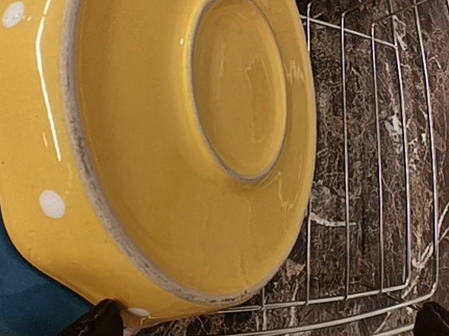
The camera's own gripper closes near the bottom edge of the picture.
end effector tip to the plate seen at x=149, y=131 distance ... 0.065m
